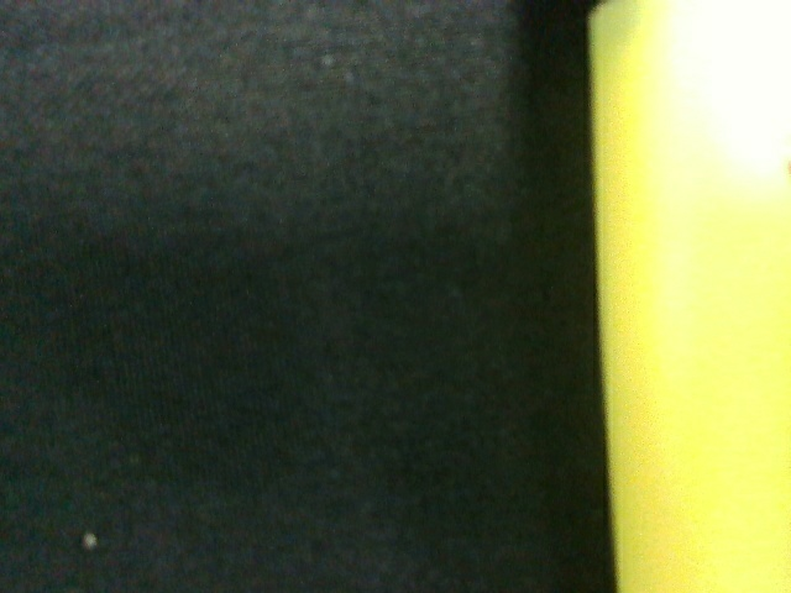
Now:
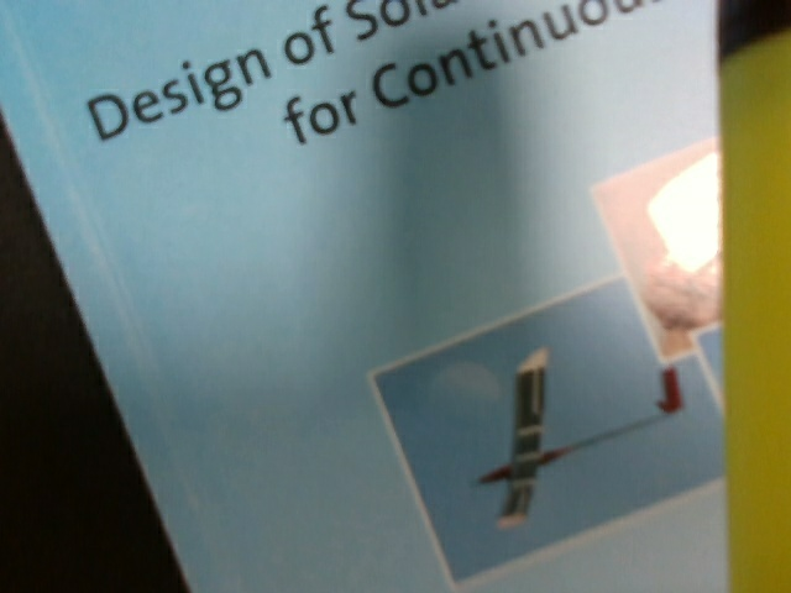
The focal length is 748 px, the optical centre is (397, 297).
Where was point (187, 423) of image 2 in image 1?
out of view
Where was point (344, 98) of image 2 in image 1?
out of view
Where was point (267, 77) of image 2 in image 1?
out of view
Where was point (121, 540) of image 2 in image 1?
out of view
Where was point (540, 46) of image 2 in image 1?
out of view
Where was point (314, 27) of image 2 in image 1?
out of view
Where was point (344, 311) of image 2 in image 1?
out of view
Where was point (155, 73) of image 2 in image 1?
out of view
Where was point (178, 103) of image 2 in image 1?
out of view
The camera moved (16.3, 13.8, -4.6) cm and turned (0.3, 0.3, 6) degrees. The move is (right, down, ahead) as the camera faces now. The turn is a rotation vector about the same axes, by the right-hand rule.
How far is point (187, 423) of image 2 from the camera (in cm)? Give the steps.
Match in image 1: out of view, so can't triangulate
Depth by eye ≈ 10.2 cm
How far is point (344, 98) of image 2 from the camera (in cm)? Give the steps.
Match in image 1: out of view, so can't triangulate
Depth by eye ≈ 10.2 cm
